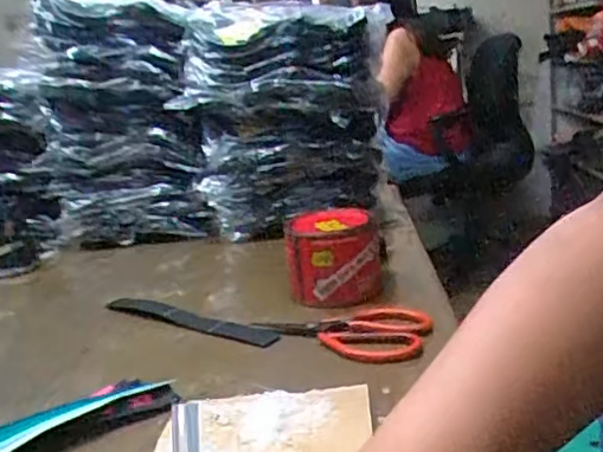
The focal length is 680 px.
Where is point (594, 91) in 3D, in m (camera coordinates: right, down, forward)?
(1.082, -0.497, 2.511)

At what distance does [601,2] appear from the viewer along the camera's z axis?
2366 mm

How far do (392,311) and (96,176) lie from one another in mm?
589

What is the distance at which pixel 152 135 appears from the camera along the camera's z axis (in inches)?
40.51

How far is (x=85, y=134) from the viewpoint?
1.04 metres

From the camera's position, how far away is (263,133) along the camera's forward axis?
98.3cm

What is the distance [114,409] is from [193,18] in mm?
641

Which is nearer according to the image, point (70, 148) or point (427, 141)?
point (70, 148)

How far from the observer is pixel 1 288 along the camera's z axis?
1013 millimetres

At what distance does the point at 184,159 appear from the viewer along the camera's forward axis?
3.411ft

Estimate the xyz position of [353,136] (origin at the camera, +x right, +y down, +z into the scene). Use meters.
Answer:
(0.076, -0.130, 0.984)

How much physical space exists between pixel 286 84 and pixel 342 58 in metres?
0.09

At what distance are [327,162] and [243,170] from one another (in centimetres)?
12.7

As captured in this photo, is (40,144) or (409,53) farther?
(409,53)

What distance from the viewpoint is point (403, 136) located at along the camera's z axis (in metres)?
2.66

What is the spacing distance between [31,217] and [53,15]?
1.056 ft

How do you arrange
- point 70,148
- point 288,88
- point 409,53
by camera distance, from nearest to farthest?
point 288,88 < point 70,148 < point 409,53

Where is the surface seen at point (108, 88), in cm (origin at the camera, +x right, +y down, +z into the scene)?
(-28.6, -20.5, 99.9)

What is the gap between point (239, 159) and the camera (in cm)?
100.4

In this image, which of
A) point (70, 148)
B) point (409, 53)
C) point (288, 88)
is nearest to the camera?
point (288, 88)

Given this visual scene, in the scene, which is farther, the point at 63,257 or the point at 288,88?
the point at 63,257

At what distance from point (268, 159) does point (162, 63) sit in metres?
0.21

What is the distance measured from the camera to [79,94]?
100.0cm
